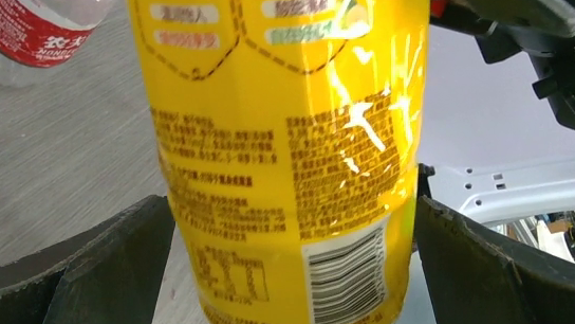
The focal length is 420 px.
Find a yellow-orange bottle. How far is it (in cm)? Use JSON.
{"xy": [279, 13], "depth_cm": 6.7}
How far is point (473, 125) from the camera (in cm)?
68.8
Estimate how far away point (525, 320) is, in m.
0.075
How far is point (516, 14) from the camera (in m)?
0.090
